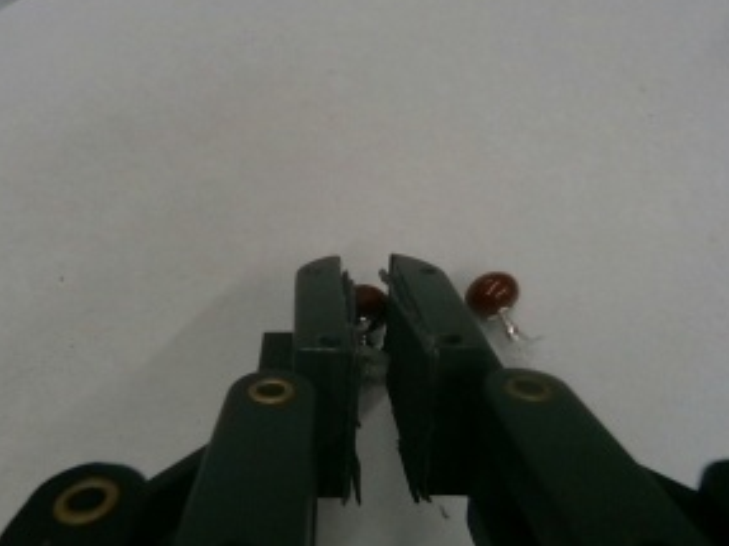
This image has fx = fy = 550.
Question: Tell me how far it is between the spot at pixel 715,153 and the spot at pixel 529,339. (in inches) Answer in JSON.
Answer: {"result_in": 3.1}

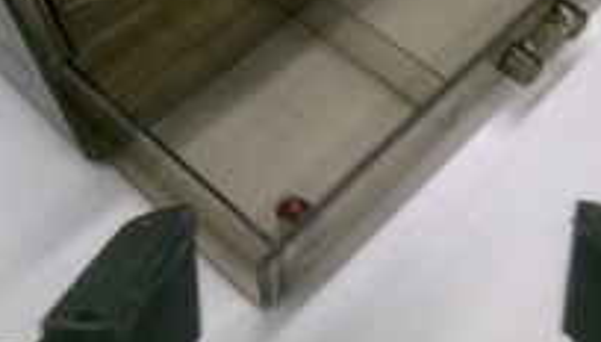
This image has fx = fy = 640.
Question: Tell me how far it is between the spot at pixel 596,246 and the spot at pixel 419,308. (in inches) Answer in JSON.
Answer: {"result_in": 3.1}

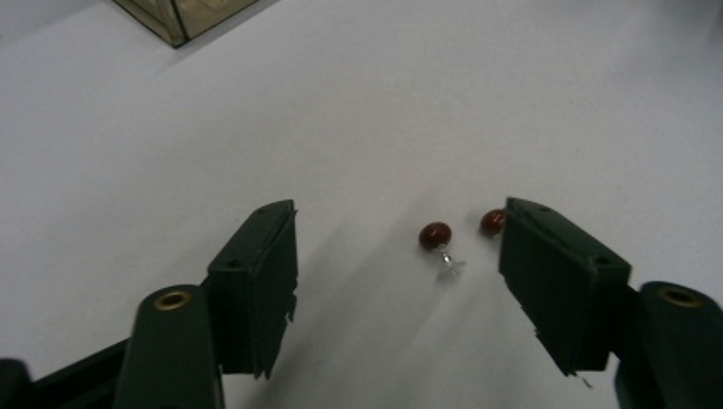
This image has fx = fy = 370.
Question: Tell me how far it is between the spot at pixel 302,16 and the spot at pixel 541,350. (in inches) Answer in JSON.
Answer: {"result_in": 7.1}

